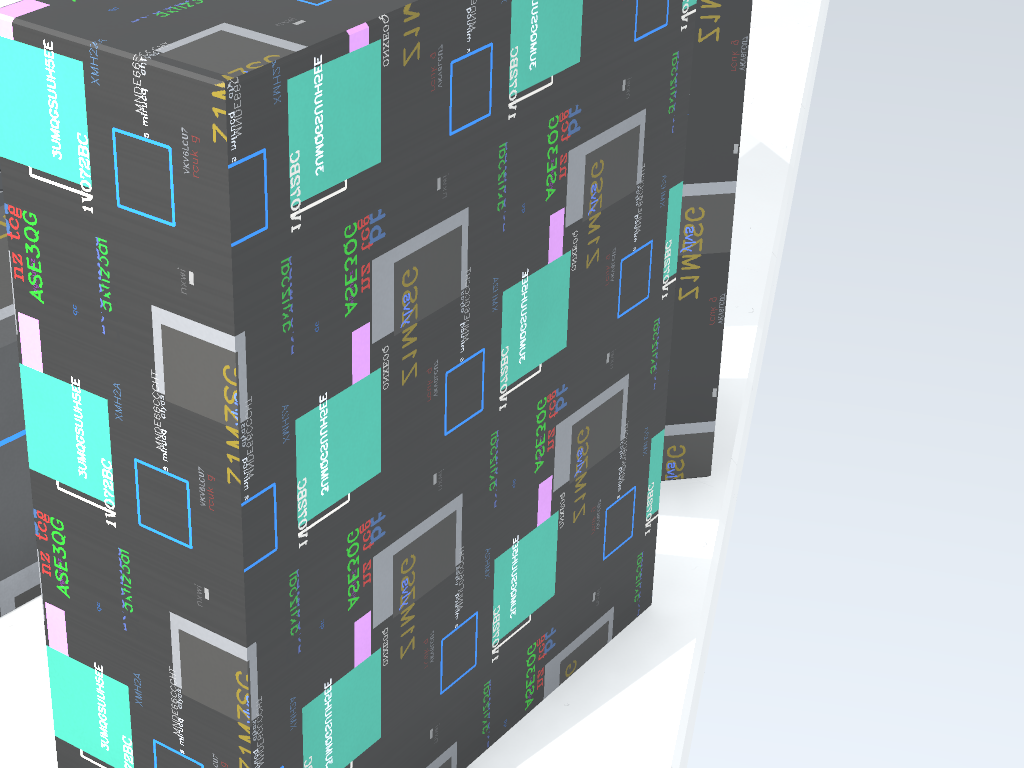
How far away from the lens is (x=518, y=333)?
19.83 inches

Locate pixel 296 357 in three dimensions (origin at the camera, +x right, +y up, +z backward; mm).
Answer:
(-44, 5, -432)

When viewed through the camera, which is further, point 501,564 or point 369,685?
point 501,564

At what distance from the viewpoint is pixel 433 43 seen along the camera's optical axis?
43.8cm

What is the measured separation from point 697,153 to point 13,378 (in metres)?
0.205

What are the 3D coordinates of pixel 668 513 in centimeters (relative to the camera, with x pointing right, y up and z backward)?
(4.9, -4.0, -66.0)

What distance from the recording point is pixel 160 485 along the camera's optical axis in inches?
17.48

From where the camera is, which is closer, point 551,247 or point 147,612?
point 147,612

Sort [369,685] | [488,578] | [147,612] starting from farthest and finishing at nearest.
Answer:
[488,578]
[369,685]
[147,612]

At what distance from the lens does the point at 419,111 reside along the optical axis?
17.37 inches

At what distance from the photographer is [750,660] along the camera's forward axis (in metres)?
2.093

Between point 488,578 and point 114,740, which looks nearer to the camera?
point 114,740

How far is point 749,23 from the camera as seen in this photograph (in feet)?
1.986

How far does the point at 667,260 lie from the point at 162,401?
0.561ft

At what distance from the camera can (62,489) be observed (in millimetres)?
464

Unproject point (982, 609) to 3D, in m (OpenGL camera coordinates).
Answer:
(0.482, -0.231, -2.181)

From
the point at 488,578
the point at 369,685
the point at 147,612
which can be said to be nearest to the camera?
the point at 147,612

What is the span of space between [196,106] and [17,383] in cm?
20.4

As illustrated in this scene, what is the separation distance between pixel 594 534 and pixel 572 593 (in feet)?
0.055

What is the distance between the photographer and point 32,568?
60.5 cm

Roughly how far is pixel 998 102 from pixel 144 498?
3.132m

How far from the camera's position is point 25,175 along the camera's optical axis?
1.410ft

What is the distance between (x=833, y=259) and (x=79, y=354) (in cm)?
251.4
